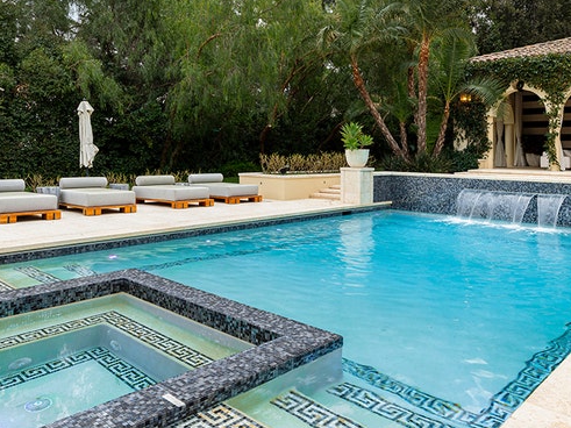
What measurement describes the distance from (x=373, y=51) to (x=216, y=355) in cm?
1364

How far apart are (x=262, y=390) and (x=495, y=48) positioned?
2463 cm

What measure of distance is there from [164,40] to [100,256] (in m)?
9.82

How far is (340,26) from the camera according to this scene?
14.6m

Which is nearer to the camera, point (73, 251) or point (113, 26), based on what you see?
point (73, 251)

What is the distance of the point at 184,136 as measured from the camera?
16.2m

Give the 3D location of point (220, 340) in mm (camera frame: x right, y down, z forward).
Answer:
(-520, 995, 4256)

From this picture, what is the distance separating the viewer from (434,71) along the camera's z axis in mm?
15407

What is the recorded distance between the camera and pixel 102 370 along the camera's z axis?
12.3ft

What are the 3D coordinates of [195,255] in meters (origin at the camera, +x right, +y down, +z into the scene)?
(-1.28, 0.58, 7.57)

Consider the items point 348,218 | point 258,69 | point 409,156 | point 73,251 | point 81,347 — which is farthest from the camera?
point 409,156

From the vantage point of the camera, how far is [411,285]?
6.01 metres

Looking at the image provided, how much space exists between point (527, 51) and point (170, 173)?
1212 centimetres

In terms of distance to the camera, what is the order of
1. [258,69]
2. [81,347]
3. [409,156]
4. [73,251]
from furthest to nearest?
[409,156]
[258,69]
[73,251]
[81,347]

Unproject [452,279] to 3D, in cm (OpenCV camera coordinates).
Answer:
(191, 75, 627)

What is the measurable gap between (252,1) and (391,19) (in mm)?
3683

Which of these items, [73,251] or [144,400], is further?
[73,251]

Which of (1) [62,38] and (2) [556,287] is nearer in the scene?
(2) [556,287]

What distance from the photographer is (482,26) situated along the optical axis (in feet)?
80.5

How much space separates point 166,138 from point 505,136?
38.5 ft

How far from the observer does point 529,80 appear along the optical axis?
1674 cm

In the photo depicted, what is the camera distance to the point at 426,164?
50.4ft

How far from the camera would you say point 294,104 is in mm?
17837
